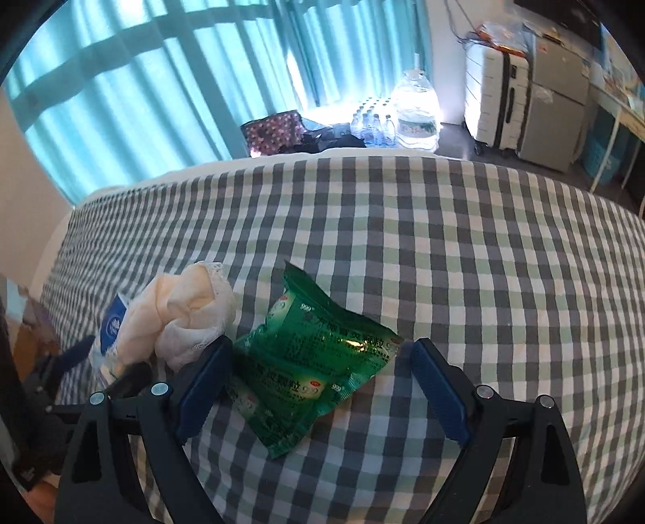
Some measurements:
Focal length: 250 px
Prompt: what depth is the surface at column 365, row 392 at
[A] 11.1 cm
[B] 2.6 cm
[C] 5.4 cm
Response: A

Prompt: Can you tell how far the green foil packet located at column 310, row 362 is from the camera?
[A] 2.5 cm
[B] 4.0 cm
[C] 10.6 cm
[D] 6.5 cm
Response: C

Prompt: Where along the depth axis is the white cloth located at column 189, row 310, counting from the camera?
[A] 5.9 cm
[B] 10.5 cm
[C] 1.9 cm
[D] 3.3 cm
Response: B

Prompt: depth of the surface at column 429, row 286
[A] 6.3 cm
[B] 13.2 cm
[C] 3.0 cm
[D] 1.4 cm
Response: B

Prompt: In terms of distance from the camera, does the surface at column 243, row 237 exceed the surface at column 309, row 366?
[A] No
[B] Yes
Response: B

Prompt: Between the surface at column 182, row 94 and the surface at column 421, row 359, which is further from where the shot was taken?
[A] the surface at column 421, row 359
[B] the surface at column 182, row 94
Response: B

Prompt: For this image, determine the depth of the surface at column 271, row 169.
[A] 18.5 cm
[B] 37.8 cm
[C] 77.1 cm
[D] 9.0 cm
Response: A

